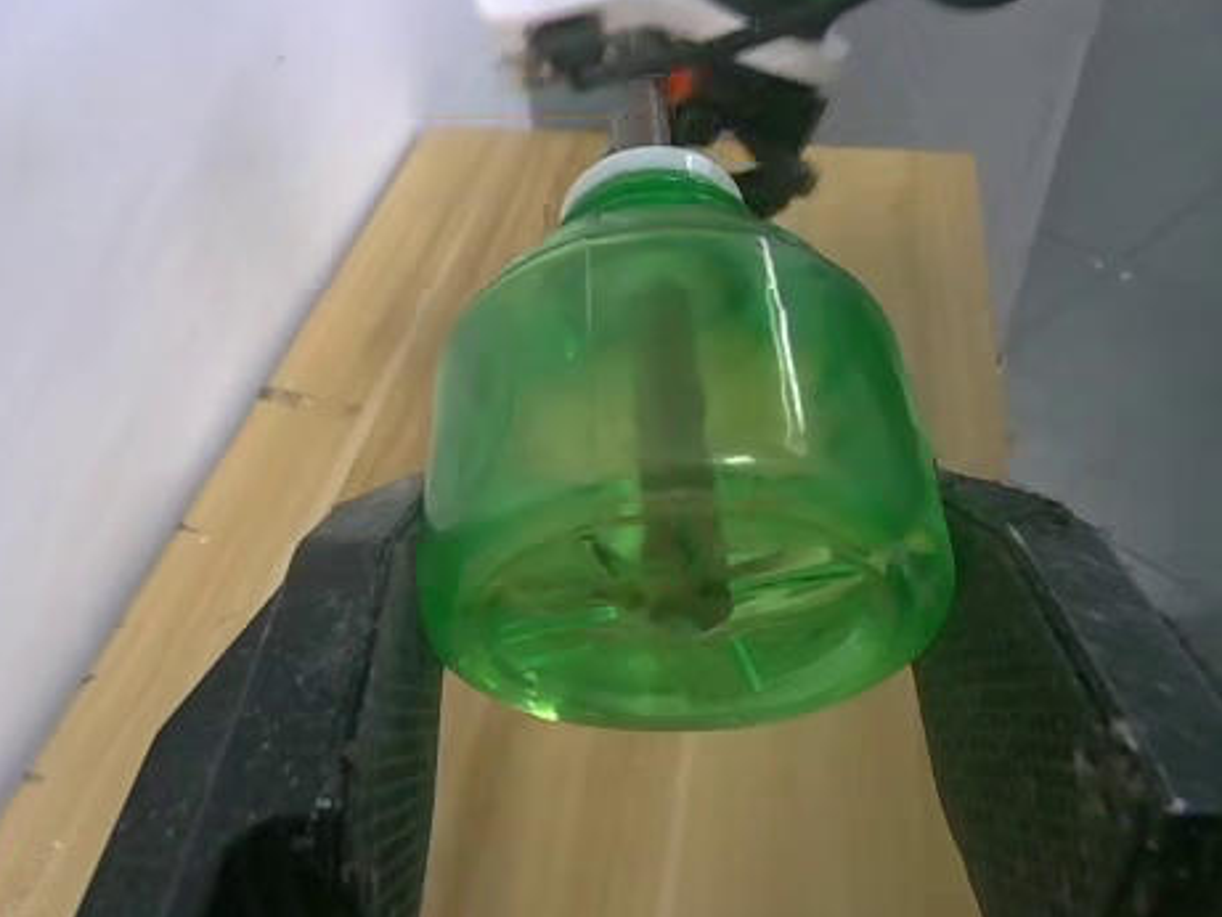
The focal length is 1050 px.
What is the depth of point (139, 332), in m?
0.370
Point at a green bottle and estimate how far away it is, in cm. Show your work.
Pixel: (605, 594)
Endpoints: (433, 438), (923, 438)
Size in the image = 923 - 433 = 490 px
Actual size ~ 3.9 cm
Depth = focal length * actual size / size in the image = 1050 * 3.9 / 490 = 8.4 cm
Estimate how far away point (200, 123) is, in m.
0.392
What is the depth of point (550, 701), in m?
0.090
